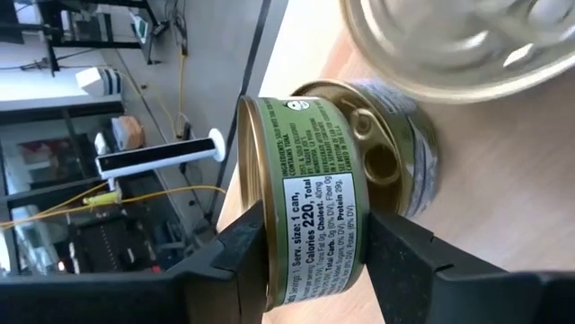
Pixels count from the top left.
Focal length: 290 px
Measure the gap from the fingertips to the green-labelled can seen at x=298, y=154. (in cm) It's 3.1 centimetres.
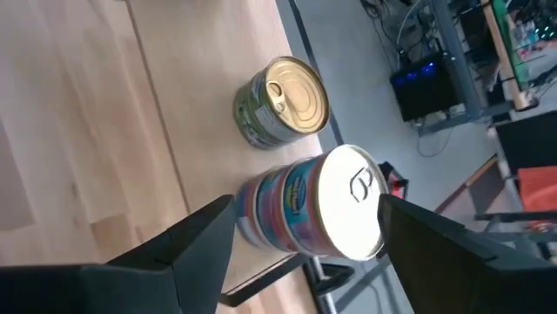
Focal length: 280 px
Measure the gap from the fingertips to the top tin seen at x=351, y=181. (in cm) It's 11.4 centimetres.
